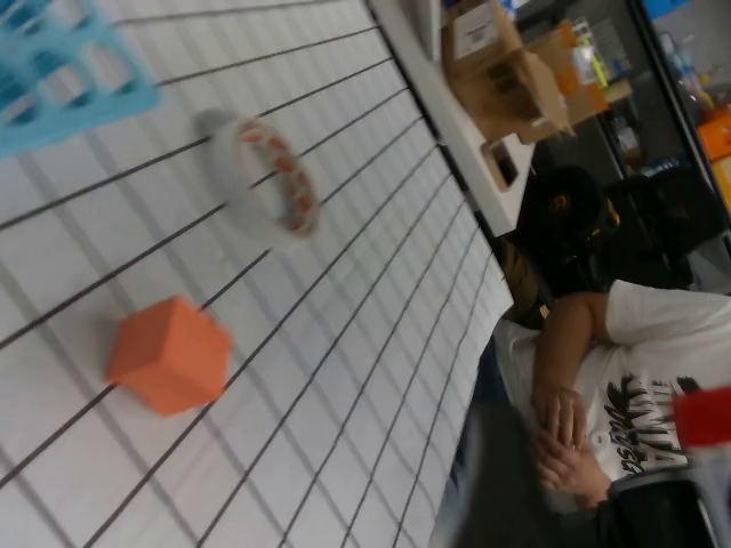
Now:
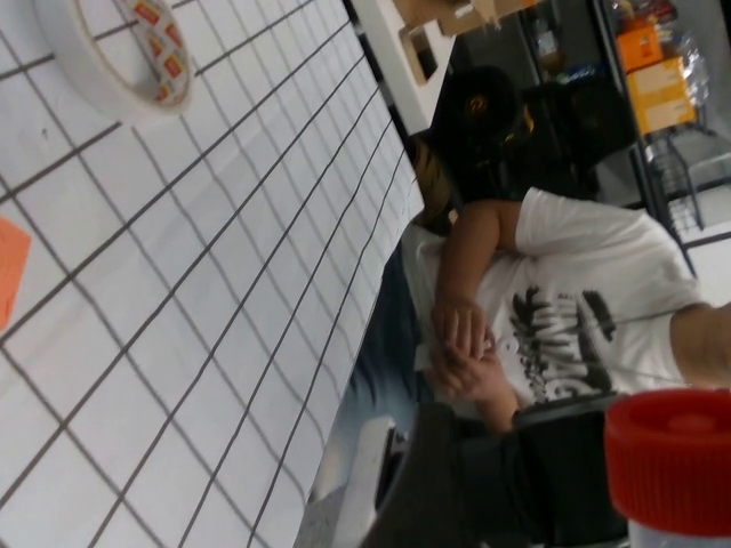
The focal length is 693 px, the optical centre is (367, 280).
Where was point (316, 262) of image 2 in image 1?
[420, 354]
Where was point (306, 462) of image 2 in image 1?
[421, 529]
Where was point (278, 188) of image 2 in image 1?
[385, 293]
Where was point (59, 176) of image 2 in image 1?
[233, 292]
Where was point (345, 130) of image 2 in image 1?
[438, 240]
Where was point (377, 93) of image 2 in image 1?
[464, 204]
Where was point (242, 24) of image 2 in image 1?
[351, 162]
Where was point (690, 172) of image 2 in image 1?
out of view
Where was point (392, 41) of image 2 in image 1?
[474, 156]
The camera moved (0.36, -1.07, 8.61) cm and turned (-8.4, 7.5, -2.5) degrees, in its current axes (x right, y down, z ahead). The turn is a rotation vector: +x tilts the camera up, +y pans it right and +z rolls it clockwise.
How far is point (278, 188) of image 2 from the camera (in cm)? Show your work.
In image 1: (385, 293)
Lens distortion: small
With the camera's turn undone = (385, 293) rotated by (8.4, -7.5, 2.5) degrees = (295, 189)
Disparity in x = 295 − 278 = 17 px
Pixels from centre = 295 − 367 = -72 px
Depth = (focal length × move right − pixels from centre × move ahead) ÷ disparity = (693 × 0.36 − (-72) × 8.61) ÷ 17 = (249.48 − (-619.92)) ÷ 17 = 869.4 ÷ 17 = 51.1 cm
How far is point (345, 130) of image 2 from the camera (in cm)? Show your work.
In image 1: (438, 240)
Lens distortion: small
With the camera's turn undone = (438, 240) rotated by (8.4, -7.5, 2.5) degrees = (351, 138)
Disparity in y = 138 − 130 = 8 px, too small to triangulate
Depth ≈ 70.1 cm
